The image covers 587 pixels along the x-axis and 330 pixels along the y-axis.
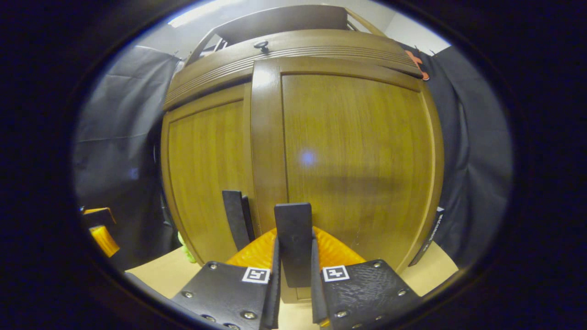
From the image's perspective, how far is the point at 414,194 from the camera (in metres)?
0.162

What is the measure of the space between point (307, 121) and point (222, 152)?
5.75 inches

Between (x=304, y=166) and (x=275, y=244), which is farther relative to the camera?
(x=304, y=166)

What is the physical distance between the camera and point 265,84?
0.502 feet

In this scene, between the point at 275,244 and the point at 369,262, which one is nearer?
the point at 369,262

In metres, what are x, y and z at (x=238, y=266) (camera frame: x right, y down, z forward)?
(-0.035, 0.071, 0.069)

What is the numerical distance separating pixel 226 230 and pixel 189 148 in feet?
0.624

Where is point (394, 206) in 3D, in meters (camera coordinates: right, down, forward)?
(0.139, 0.059, 0.165)

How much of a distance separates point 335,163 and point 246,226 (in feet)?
0.495

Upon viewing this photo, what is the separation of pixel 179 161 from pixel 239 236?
0.670 feet

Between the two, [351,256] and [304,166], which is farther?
[304,166]

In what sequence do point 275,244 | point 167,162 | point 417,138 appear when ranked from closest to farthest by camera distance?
point 275,244
point 417,138
point 167,162

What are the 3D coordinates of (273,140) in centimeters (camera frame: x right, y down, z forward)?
(-2.3, -3.6, 16.2)

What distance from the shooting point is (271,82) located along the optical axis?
15.4 cm

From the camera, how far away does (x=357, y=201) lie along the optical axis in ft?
0.552

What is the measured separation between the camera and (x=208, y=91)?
202 millimetres

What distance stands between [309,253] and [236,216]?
0.113 m

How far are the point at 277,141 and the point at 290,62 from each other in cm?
12.9

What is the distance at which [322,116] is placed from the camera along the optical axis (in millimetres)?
163

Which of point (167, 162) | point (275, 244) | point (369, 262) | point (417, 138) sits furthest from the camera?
point (167, 162)

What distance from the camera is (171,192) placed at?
246mm

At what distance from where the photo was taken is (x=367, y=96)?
15.8 centimetres

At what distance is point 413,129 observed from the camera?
15.4cm
